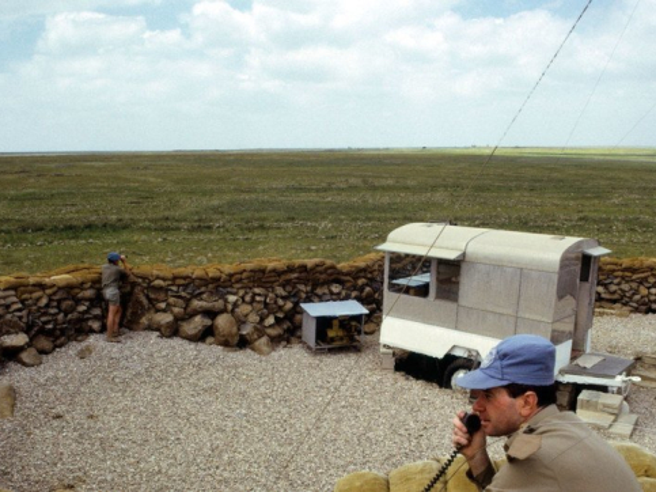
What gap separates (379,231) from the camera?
29573mm

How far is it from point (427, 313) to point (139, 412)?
16.0 ft

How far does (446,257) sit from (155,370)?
5.24m

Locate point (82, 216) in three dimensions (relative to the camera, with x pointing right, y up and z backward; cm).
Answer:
(-1323, 157, -3301)

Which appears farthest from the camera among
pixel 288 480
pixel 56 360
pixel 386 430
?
pixel 56 360

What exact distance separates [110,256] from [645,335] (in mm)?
11237

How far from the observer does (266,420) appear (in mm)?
8672

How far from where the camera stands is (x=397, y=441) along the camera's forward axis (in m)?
8.13

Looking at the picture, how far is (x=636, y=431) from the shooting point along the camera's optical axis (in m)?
8.58

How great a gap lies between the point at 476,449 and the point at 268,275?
952 cm

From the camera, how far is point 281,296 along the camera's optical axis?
41.4 ft

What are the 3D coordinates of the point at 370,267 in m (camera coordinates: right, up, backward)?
(0.96, -0.48, -13.66)

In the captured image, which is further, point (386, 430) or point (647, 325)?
point (647, 325)

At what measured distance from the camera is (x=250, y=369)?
1071 cm

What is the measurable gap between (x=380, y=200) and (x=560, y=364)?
36.3m

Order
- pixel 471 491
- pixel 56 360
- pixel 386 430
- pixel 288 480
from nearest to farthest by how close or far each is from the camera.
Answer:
pixel 471 491 < pixel 288 480 < pixel 386 430 < pixel 56 360

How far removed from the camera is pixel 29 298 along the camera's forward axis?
11.0 metres

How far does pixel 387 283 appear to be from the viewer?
1101 cm

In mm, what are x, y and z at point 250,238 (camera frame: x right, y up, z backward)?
(-3412, 329, -26933)

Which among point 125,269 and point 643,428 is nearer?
point 643,428

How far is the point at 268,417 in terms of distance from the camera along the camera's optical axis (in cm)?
877

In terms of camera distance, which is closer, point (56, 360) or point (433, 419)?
point (433, 419)

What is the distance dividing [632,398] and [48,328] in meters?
10.2
